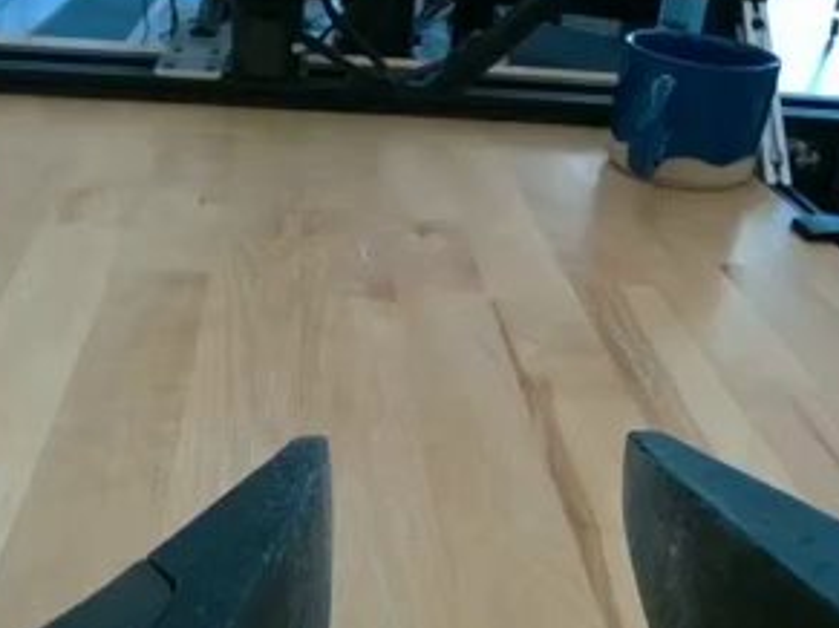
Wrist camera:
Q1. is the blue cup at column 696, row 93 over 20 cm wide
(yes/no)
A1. no

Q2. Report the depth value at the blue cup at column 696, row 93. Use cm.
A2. about 59.8 cm

